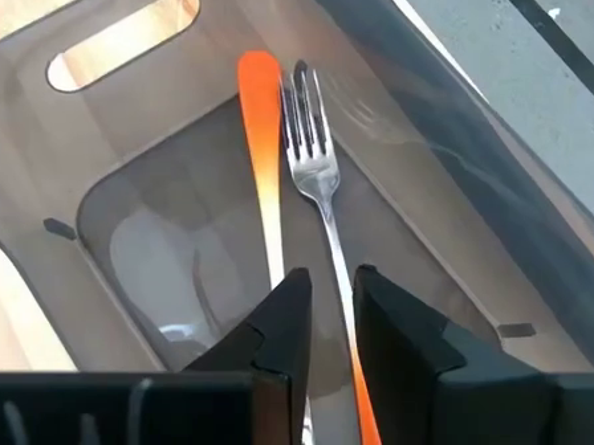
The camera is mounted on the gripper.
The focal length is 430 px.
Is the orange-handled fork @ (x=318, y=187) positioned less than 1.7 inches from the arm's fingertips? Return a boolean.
false
